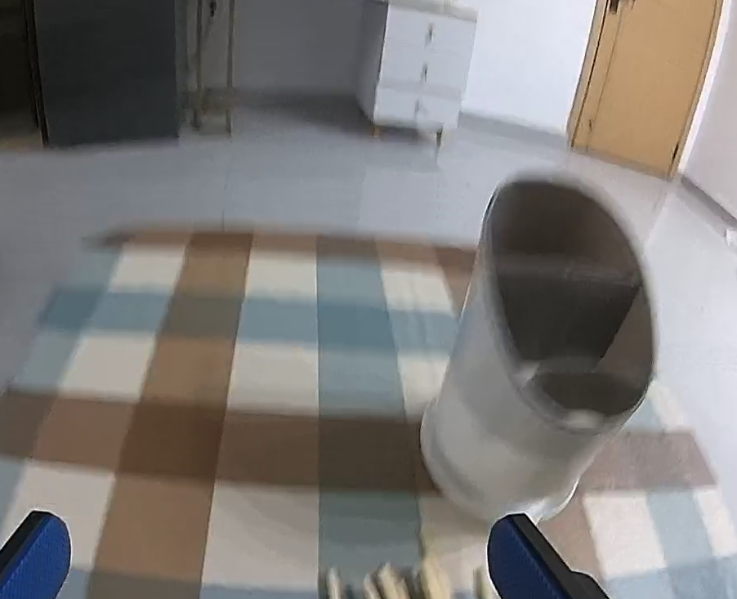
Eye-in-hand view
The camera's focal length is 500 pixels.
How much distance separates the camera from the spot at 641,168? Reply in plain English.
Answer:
Seen from the camera, the spot at 641,168 lies at a depth of 266.9 cm.
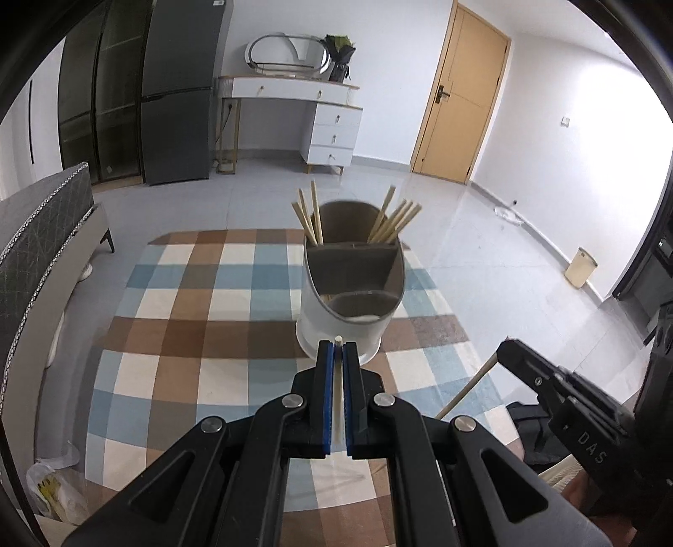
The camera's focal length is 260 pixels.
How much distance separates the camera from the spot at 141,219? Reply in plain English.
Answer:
Seen from the camera, the spot at 141,219 lies at a depth of 105.0 cm.
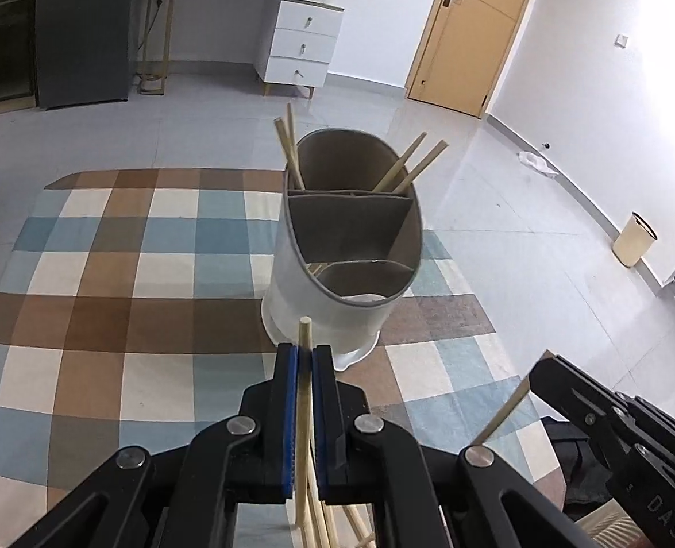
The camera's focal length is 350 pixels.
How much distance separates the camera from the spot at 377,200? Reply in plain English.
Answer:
Seen from the camera, the spot at 377,200 lies at a depth of 26.4 cm.
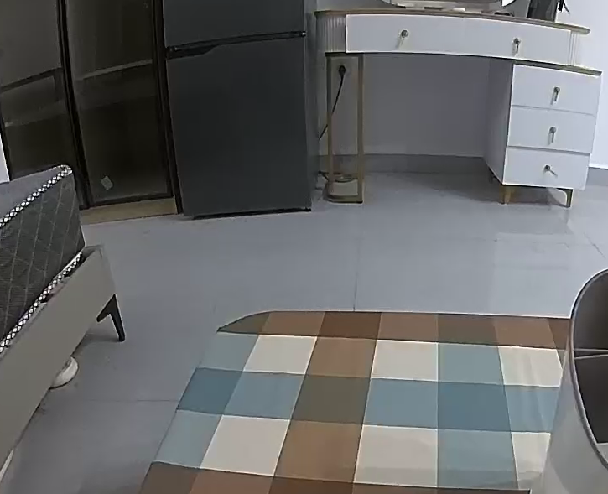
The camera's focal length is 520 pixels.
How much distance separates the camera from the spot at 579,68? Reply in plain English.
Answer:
Seen from the camera, the spot at 579,68 lies at a depth of 157.0 cm.
